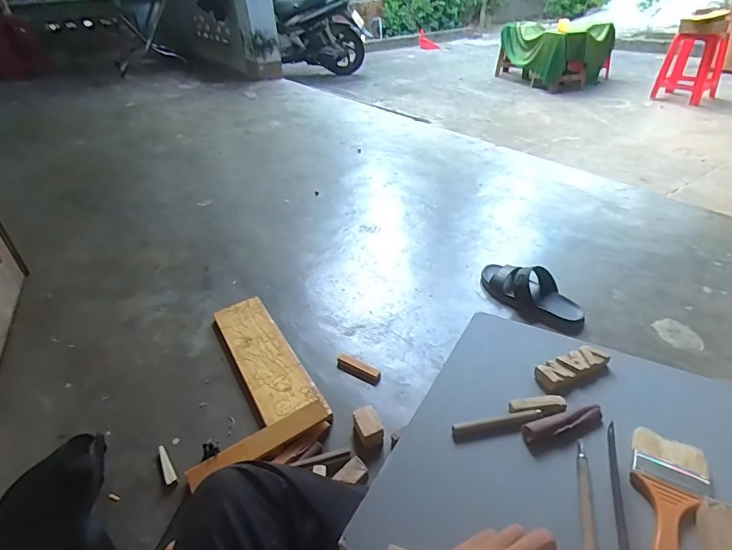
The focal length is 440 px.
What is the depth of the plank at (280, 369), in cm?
95.0
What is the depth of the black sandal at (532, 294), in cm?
107.7
